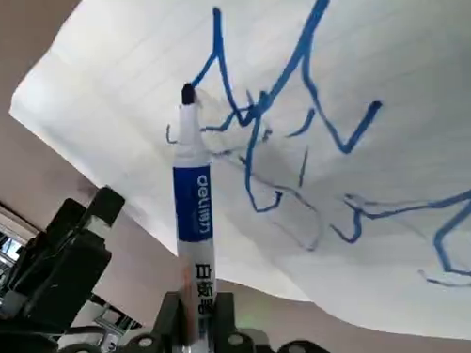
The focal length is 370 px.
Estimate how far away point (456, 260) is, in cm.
13.4
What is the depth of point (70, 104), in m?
0.190
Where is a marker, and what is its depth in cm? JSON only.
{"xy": [193, 157], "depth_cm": 12.7}
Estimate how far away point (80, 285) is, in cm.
23.5
